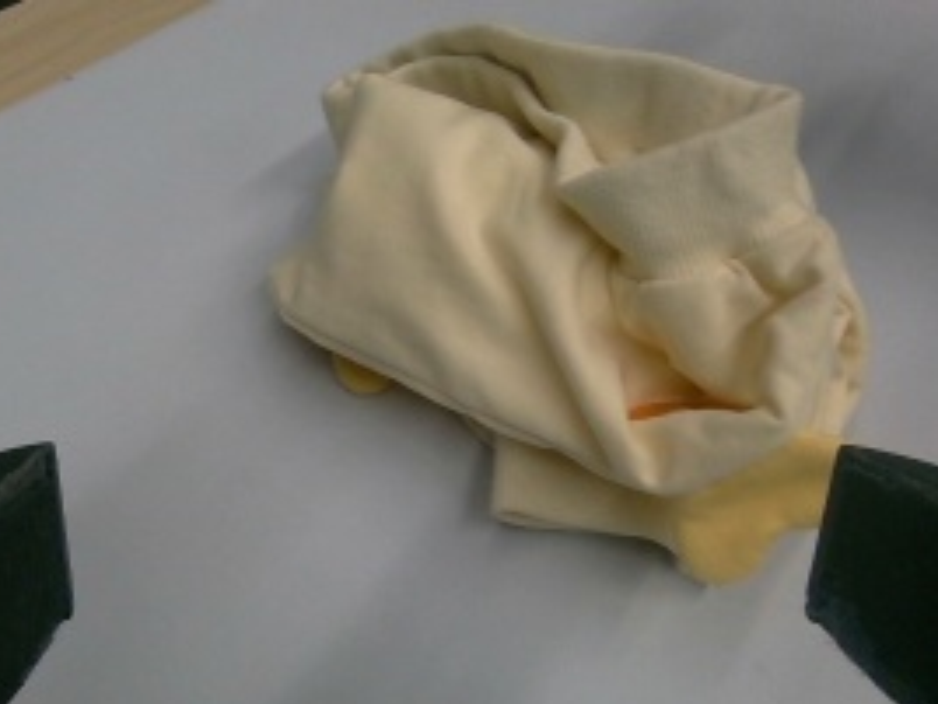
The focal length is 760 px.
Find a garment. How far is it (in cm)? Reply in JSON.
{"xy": [575, 278], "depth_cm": 18.9}
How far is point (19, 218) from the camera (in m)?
0.272
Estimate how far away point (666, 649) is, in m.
0.202
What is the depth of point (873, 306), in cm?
28.3
